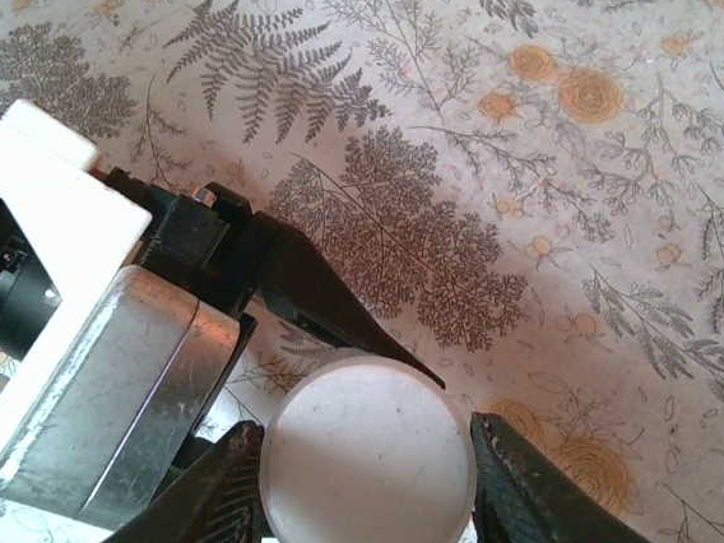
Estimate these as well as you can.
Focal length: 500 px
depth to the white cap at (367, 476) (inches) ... 4
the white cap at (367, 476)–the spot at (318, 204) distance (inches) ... 8
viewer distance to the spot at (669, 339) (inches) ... 10
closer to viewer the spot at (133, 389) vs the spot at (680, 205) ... spot at (133, 389)
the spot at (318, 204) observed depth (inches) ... 11
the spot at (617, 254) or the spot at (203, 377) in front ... spot at (203, 377)
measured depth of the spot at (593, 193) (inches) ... 11
